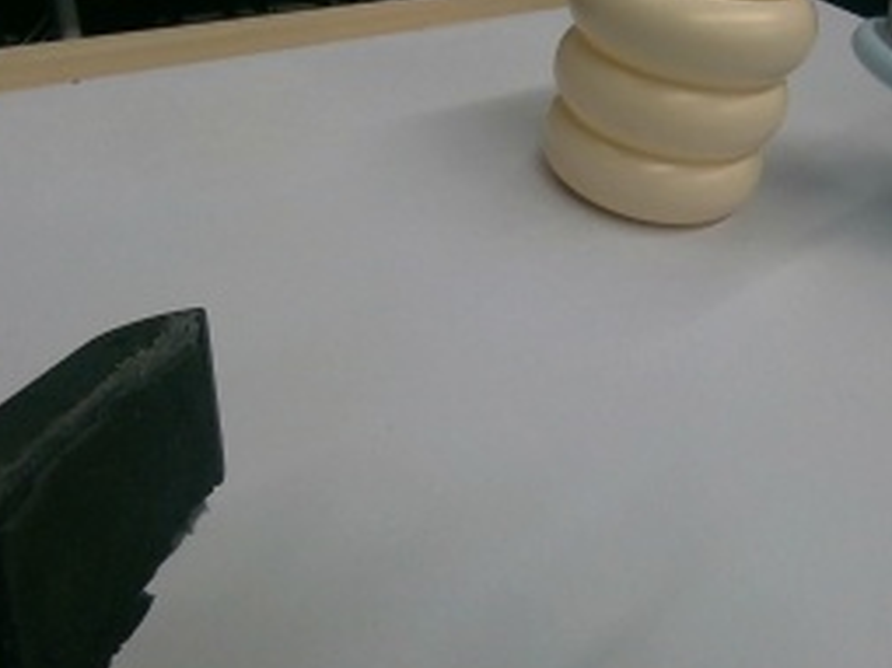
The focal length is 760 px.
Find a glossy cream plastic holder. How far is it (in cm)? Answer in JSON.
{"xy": [683, 47], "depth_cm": 28.1}
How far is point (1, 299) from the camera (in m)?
0.241
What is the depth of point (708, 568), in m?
0.208
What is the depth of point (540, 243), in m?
0.313
